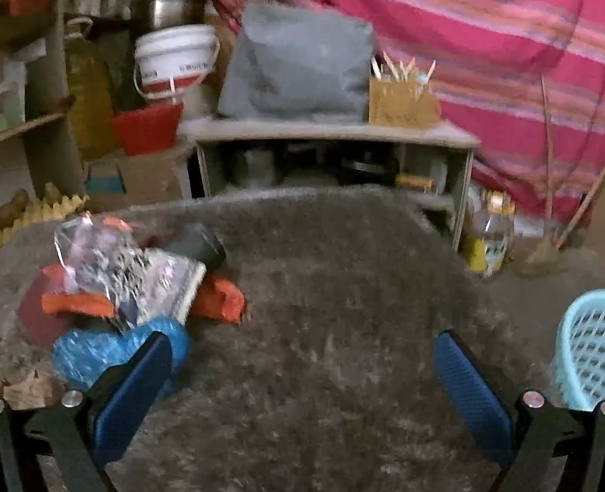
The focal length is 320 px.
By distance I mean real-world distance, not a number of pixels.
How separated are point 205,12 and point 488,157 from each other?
1.219m

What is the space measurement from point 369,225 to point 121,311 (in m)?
0.307

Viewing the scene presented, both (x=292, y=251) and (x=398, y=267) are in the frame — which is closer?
(x=398, y=267)

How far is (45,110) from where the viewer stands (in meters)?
0.605

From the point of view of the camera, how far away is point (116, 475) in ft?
0.458

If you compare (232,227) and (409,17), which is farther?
(409,17)

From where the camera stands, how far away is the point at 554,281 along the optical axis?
1.013m

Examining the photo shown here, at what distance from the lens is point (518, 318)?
88.6cm

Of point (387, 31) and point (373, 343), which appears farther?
point (387, 31)

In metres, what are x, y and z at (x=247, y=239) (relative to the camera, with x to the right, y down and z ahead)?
(-0.069, -0.008, 0.395)

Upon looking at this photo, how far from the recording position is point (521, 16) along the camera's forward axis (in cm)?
75.1

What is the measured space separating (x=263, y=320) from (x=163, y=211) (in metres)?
0.284

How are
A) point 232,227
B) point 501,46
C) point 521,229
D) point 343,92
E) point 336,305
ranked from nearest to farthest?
point 336,305, point 232,227, point 343,92, point 501,46, point 521,229

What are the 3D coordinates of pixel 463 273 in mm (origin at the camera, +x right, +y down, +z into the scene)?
(173, 30, 309)

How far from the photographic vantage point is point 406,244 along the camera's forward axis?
36.4 centimetres

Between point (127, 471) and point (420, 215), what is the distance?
0.448 meters

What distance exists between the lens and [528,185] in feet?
3.583

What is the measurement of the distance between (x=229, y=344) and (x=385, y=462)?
0.503 ft

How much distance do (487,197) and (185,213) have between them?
40.56 inches

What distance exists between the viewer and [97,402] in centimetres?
6.4

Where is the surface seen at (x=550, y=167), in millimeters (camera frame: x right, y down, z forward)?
(1061, -331, 1019)

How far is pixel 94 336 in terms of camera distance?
0.210m

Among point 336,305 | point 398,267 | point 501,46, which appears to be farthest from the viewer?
point 501,46
